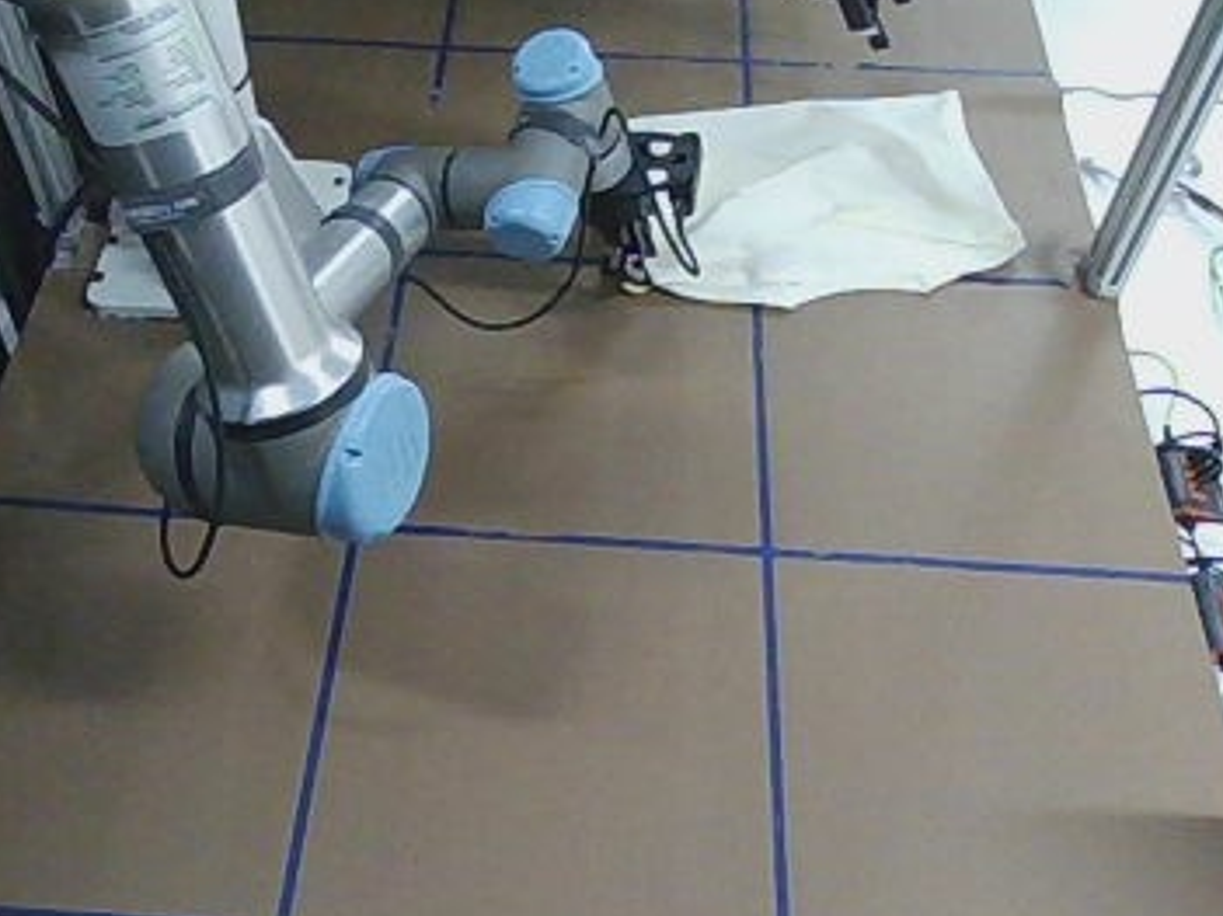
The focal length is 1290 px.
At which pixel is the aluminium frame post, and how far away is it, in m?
(1210, 57), 1.190 m
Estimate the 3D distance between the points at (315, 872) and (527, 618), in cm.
30.0
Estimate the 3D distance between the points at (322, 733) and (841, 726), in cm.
45.3
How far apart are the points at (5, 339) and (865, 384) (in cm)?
93.8
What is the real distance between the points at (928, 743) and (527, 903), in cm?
37.7
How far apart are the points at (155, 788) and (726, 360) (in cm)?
73.3
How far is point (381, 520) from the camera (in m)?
0.875
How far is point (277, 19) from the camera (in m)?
1.737
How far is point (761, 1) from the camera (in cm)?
177.6
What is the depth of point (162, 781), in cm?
109.0
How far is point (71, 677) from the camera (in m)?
1.155
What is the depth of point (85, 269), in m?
1.443
